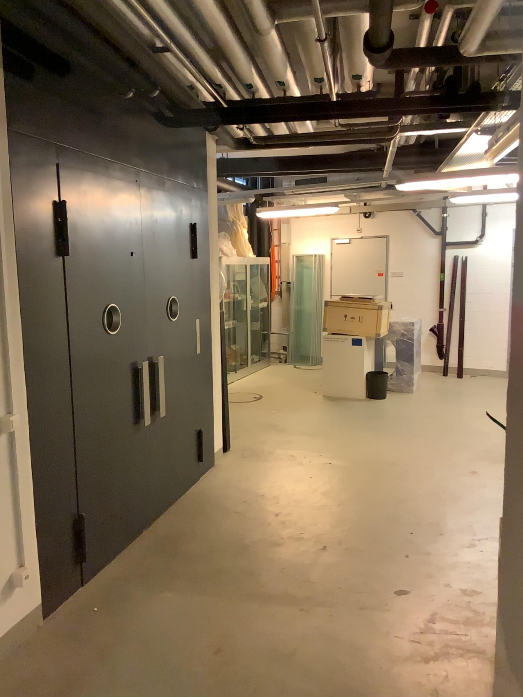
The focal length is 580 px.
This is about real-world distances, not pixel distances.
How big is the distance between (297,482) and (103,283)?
8.04 feet

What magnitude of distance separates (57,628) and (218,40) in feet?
10.5

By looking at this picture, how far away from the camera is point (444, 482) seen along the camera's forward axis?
4.82 m

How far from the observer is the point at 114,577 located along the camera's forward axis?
3.48m

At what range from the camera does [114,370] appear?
3742 mm

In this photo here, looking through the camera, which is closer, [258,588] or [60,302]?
[60,302]

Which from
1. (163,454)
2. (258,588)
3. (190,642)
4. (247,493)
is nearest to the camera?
(190,642)

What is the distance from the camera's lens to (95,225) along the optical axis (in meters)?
3.42

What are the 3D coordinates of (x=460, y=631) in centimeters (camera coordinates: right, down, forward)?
(101, 147, 294)

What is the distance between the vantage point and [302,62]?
3.41 m

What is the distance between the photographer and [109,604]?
10.5 feet

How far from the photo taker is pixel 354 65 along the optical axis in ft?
11.7

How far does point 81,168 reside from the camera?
2.36 meters

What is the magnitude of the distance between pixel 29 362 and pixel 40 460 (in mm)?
543

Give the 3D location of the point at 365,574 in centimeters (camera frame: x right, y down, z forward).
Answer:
(63, 140, 347)

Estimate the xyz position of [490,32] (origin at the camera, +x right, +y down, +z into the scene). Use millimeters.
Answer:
(1256, -1685, 3170)

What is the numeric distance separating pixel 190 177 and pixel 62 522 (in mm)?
2088

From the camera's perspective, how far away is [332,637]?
290cm

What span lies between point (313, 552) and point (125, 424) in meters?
1.49

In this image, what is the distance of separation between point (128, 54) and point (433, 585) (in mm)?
3171

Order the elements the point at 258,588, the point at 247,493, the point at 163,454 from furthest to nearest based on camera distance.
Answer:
the point at 247,493
the point at 163,454
the point at 258,588

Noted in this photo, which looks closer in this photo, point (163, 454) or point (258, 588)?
point (258, 588)

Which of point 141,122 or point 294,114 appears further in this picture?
point 294,114
